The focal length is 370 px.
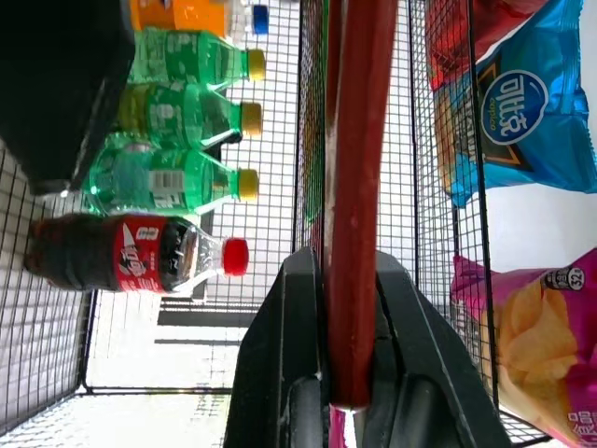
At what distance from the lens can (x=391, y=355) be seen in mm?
61

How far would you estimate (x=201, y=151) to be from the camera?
0.334m

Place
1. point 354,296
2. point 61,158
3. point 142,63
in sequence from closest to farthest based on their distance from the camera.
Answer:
1. point 354,296
2. point 61,158
3. point 142,63

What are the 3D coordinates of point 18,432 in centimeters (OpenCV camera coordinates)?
(-19.2, 14.5, 25.1)

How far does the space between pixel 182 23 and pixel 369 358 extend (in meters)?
0.382

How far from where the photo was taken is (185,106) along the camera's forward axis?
309 millimetres

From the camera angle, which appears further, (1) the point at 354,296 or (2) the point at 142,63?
(2) the point at 142,63

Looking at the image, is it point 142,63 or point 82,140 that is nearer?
point 82,140

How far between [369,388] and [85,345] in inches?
14.28

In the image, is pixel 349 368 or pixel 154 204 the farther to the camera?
pixel 154 204

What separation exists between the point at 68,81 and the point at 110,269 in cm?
19.4

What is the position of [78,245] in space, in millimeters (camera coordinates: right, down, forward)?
(-150, 15, 252)

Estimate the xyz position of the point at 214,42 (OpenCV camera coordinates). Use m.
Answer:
(-0.077, -0.172, 0.346)

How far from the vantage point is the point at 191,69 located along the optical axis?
0.336 meters

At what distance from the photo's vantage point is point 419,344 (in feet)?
0.202

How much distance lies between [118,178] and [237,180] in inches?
3.92

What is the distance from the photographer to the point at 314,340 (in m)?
0.062

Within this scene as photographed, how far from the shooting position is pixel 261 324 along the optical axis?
0.067m

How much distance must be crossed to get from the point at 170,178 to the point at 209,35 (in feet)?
0.486

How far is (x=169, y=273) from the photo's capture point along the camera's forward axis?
259 millimetres

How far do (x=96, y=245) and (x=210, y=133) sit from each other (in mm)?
138

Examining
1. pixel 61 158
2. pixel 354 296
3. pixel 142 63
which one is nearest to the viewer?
pixel 354 296

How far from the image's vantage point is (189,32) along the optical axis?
13.23 inches
